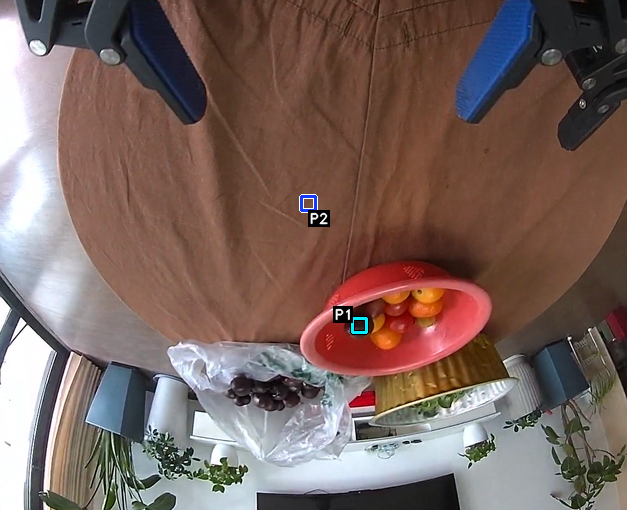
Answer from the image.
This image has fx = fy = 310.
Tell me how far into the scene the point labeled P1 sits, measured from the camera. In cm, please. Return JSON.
{"estimate_cm": 27.9}
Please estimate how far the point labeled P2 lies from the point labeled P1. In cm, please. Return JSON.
{"estimate_cm": 12.4}
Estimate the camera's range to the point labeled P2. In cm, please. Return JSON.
{"estimate_cm": 23.5}
